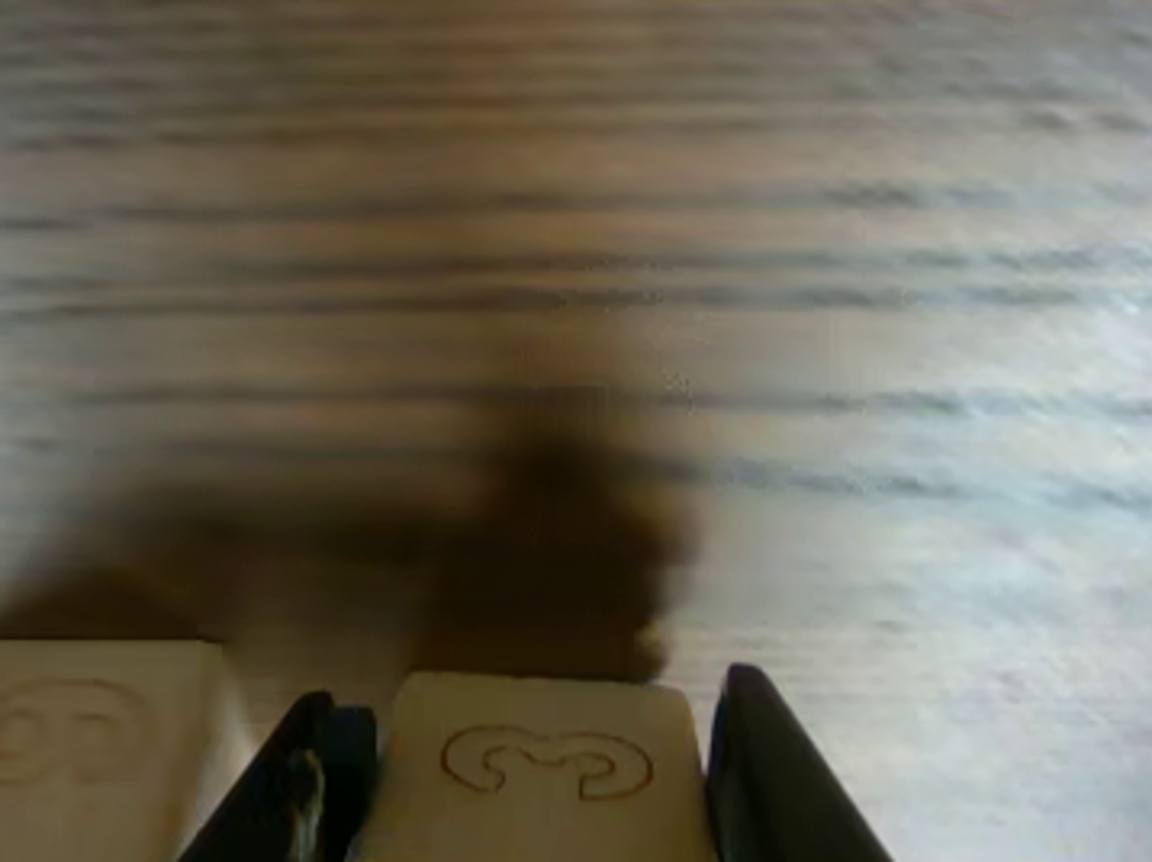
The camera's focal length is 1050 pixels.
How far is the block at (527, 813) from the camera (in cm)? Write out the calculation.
Actual size ≈ 2.6 cm
Edge pixels: (371, 813), (706, 813)
Apparent size = 706 − 371 = 335 px
Depth = focal length × actual size ÷ apparent size = 1050 × 2.6 ÷ 335 = 8.1 cm
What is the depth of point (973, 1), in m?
0.07
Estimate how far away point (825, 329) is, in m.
0.08
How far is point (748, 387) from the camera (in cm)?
8.6
